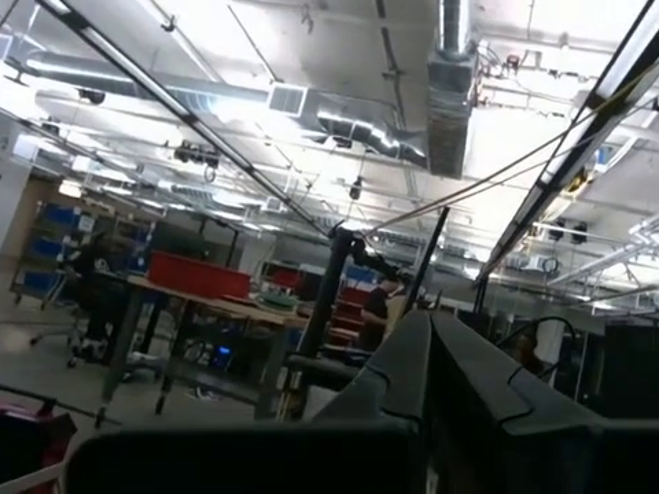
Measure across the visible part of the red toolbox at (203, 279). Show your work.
True size ≈ 67.9 cm
Edge pixels: (150, 266), (249, 290)
Size in the image = √((249 − 150)² + (290 − 266)²) = 102 px
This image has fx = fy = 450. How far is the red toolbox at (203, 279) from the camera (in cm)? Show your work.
Distance = focal length × true size ÷ size in the image = 450 × 67.9 ÷ 102 = 299.6 cm
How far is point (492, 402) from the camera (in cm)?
6.3
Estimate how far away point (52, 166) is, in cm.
501.9
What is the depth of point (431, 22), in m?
2.658
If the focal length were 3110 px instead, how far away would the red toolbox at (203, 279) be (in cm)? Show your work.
Distance = focal length × true size ÷ size in the image = 3110 × 67.9 ÷ 102 = 2070.3 cm
